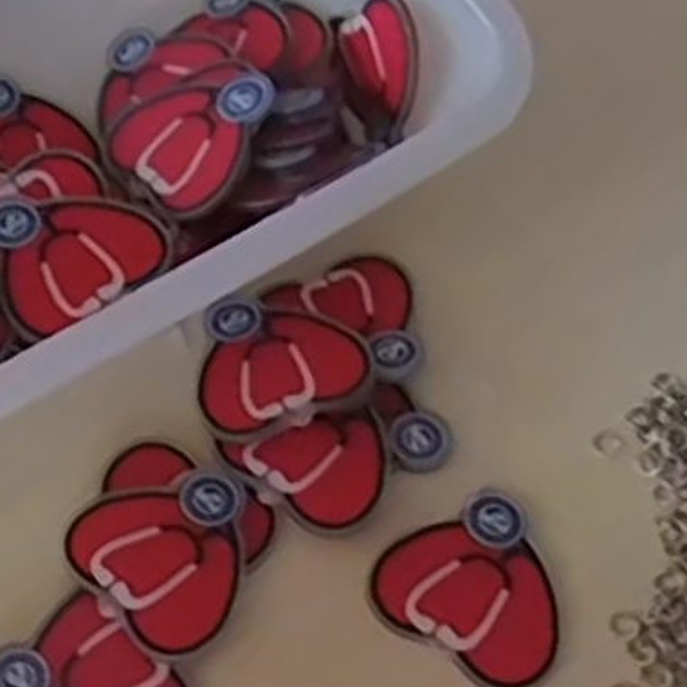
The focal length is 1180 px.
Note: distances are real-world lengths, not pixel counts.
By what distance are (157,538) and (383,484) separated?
0.221 ft

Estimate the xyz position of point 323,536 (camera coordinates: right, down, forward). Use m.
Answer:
(-0.006, 0.054, 0.332)

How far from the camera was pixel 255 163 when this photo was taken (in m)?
0.361

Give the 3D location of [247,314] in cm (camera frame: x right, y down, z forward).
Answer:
(-3.0, -0.9, 36.4)

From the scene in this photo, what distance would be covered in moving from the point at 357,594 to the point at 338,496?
0.089 ft

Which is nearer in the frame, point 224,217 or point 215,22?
point 224,217

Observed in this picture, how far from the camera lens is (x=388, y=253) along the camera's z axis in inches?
15.19

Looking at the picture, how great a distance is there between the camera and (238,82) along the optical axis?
36.9 centimetres

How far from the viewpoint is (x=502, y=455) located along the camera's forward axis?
35.3cm

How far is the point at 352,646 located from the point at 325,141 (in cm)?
15.3

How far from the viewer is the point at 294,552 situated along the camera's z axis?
0.329 metres

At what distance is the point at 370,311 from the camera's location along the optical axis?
1.214 feet

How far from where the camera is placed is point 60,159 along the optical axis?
1.175 feet

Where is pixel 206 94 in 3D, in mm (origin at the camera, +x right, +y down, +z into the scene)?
(-43, -79, 370)

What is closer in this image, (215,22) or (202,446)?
(202,446)

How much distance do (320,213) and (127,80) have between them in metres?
0.100

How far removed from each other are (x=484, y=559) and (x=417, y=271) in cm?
9.6

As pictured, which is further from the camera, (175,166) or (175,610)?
(175,166)

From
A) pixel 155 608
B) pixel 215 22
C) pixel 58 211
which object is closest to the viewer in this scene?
pixel 155 608

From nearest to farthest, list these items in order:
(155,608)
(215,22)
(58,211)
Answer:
(155,608)
(58,211)
(215,22)

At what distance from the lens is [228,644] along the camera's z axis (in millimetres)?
314

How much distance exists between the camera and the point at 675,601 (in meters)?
0.333
